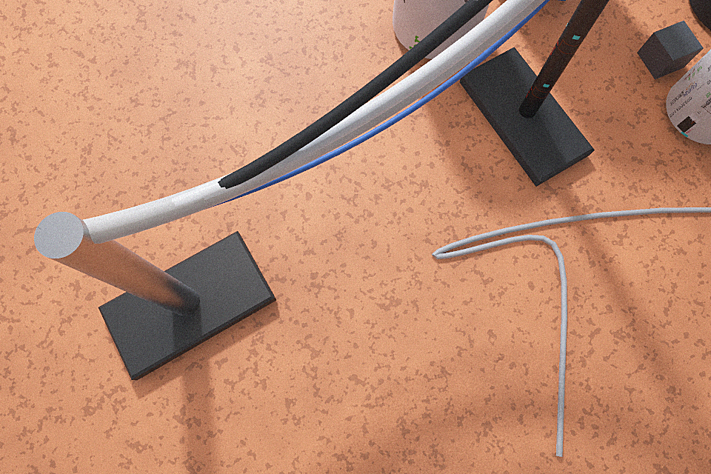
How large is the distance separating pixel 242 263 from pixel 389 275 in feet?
0.376

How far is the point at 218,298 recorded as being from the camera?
407mm

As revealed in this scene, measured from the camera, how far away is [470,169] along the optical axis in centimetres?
45.2

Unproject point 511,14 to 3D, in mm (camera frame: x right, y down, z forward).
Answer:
(79, -112, 272)

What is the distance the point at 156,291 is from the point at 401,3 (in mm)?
296

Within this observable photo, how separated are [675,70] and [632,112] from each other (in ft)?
0.196

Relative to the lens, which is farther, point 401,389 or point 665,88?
point 665,88

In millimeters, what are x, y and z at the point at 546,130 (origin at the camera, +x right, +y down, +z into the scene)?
(158, -88, 445)

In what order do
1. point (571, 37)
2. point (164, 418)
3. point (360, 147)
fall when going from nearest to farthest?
point (571, 37) < point (164, 418) < point (360, 147)

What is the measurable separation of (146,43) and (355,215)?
250 millimetres

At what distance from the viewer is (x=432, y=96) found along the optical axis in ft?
1.034

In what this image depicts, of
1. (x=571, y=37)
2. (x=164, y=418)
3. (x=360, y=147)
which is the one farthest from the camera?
(x=360, y=147)

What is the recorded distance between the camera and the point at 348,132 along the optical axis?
0.289m

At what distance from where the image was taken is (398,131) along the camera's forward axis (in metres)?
0.462

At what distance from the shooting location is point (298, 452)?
0.391 m

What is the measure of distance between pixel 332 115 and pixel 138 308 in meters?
0.232

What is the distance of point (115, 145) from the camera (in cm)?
45.8

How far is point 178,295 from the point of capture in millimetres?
359

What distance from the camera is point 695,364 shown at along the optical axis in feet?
1.338

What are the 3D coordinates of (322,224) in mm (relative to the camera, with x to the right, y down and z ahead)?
(-27, -11, 439)

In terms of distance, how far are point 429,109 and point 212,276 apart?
9.08 inches

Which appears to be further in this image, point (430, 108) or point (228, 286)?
point (430, 108)
